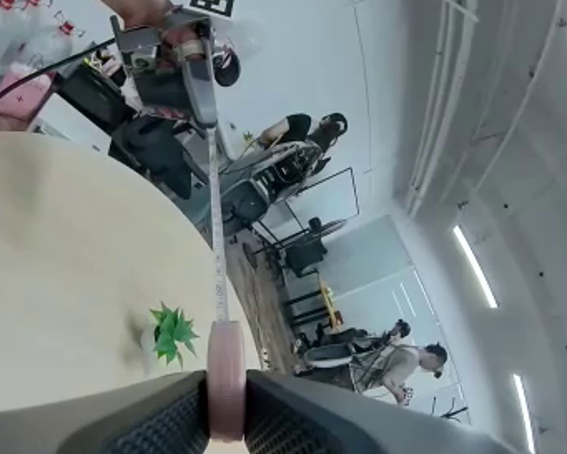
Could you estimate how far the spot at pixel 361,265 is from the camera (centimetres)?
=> Close to 463.9 centimetres.
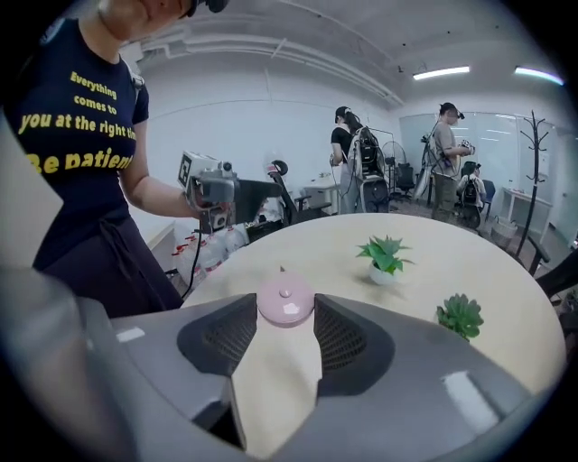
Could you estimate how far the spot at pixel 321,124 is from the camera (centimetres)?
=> Close to 199.6 centimetres.
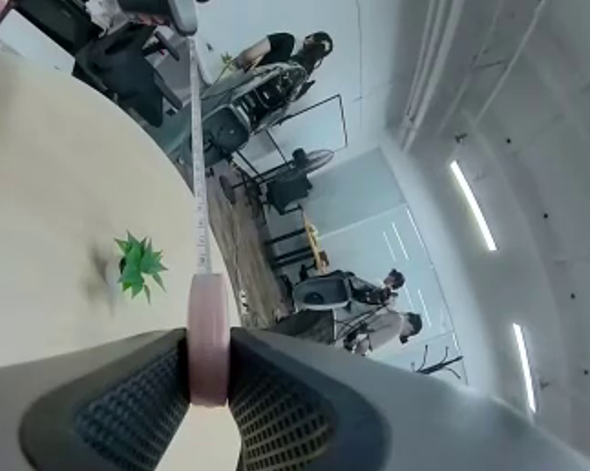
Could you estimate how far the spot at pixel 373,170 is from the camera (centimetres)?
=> Close to 476.9 centimetres.
